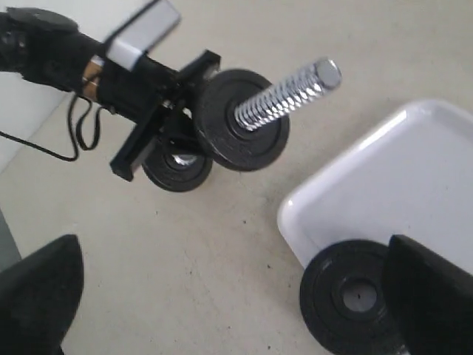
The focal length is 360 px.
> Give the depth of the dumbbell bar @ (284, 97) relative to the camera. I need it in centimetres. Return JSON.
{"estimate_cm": 24.8}
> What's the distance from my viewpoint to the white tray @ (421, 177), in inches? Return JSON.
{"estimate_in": 12.8}
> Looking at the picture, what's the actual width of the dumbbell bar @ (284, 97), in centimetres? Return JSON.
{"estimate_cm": 2.1}
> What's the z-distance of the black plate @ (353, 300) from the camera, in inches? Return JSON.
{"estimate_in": 11.2}
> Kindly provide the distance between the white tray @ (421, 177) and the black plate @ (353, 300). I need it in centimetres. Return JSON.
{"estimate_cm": 12.4}
